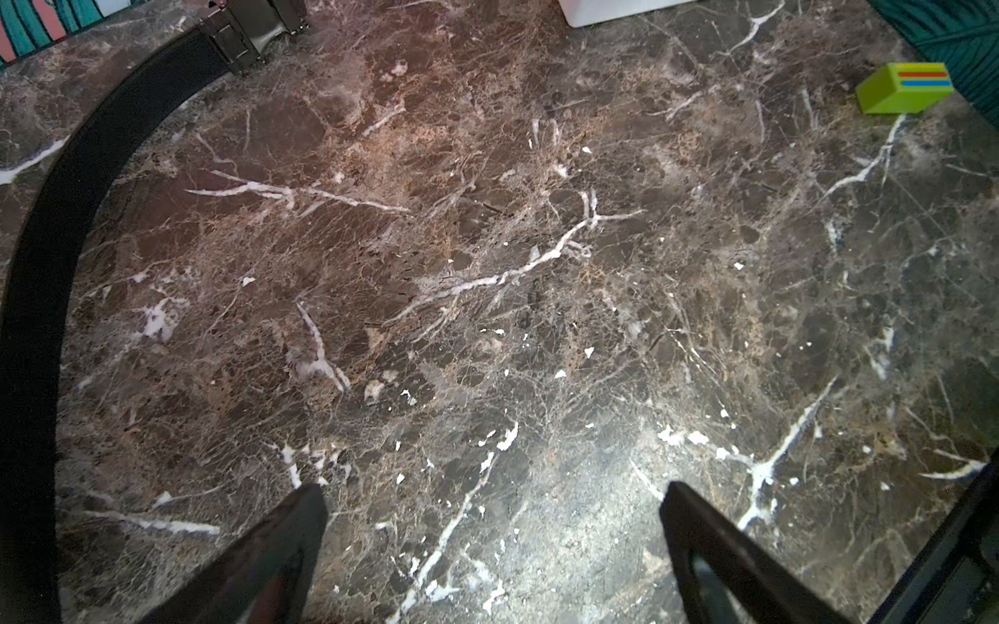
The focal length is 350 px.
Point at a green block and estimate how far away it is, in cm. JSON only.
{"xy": [901, 89], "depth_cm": 31.3}
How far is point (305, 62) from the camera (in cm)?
30.3
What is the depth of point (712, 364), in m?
0.278
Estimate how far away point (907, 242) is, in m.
0.313
